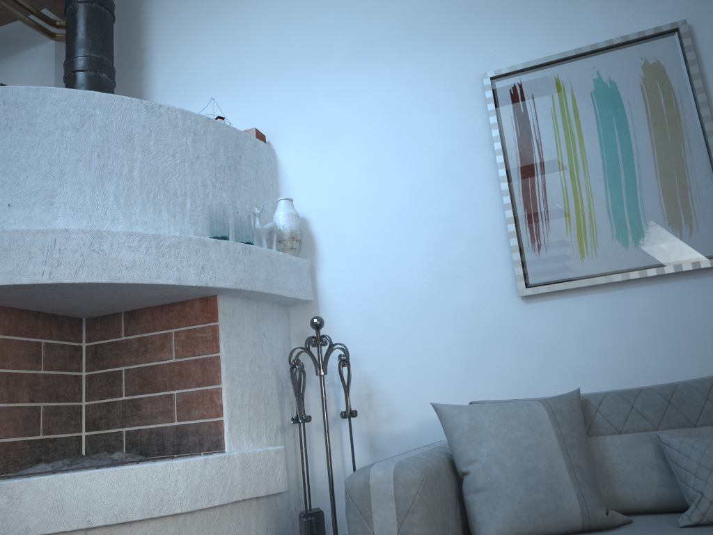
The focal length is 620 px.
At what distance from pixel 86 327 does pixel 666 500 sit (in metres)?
2.65

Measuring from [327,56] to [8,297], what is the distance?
2.14 metres

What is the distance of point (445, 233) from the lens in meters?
3.16

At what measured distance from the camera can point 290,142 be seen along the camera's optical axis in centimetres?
358

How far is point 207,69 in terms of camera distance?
153 inches

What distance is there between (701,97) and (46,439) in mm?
3354

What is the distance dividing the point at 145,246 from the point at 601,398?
1888 millimetres

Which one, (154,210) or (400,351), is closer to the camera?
(154,210)

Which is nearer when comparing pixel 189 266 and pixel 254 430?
pixel 189 266

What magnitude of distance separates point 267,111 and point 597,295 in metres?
2.11

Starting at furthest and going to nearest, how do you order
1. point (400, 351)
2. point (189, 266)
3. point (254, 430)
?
point (400, 351) > point (254, 430) > point (189, 266)

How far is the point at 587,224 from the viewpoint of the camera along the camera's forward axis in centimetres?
290

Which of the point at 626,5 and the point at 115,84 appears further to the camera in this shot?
the point at 115,84

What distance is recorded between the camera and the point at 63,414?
2.89 m

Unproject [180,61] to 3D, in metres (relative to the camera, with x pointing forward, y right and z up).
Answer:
(3.97, -1.13, 1.32)

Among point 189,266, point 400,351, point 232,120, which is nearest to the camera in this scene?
point 189,266

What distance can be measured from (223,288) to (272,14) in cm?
193

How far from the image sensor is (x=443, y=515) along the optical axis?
1804mm

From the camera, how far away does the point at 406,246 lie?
3.21 m

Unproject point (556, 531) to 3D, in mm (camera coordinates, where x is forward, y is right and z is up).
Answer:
(1840, 597, -785)

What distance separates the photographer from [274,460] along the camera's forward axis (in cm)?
278

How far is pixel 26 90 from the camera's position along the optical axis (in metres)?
2.71

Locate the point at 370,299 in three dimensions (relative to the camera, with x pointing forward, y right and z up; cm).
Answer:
(322, 7, -17)
